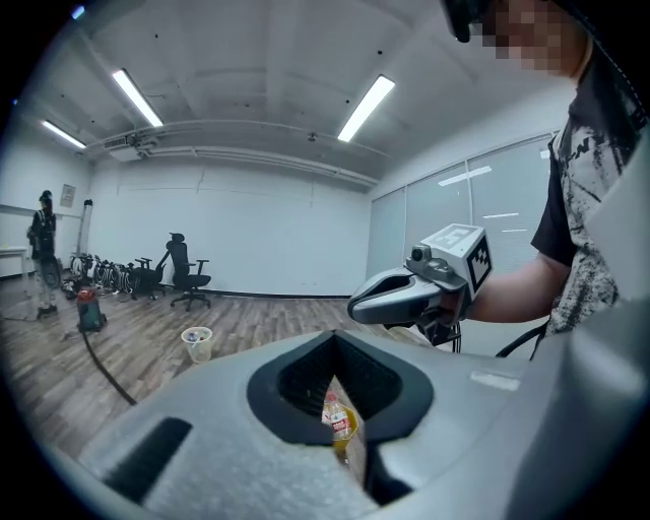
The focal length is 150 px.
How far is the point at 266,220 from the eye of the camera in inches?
115.71

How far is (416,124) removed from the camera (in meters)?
2.052

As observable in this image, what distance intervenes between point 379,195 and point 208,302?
3.914 m

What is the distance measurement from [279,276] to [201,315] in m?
1.584

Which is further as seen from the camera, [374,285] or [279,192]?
[279,192]

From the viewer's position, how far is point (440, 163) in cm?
182.4

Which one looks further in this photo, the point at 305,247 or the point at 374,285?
the point at 305,247

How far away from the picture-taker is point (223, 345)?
1267mm

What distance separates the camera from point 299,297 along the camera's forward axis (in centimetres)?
315.8

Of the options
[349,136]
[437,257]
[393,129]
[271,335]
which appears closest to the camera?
[437,257]

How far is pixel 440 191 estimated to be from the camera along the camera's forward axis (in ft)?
6.156

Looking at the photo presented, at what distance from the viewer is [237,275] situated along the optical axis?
276.9cm

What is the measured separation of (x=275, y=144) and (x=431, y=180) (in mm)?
2981

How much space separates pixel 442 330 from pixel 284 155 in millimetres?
3212

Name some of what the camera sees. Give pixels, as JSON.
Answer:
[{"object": "vacuum cleaner", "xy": [89, 310]}, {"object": "small bottle", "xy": [337, 418]}]

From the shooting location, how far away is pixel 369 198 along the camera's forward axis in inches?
143.81

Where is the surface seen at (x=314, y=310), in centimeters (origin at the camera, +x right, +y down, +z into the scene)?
(-28.2, 91.3, 261.4)

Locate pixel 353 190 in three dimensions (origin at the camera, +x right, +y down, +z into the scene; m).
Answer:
(0.569, -1.651, 3.557)
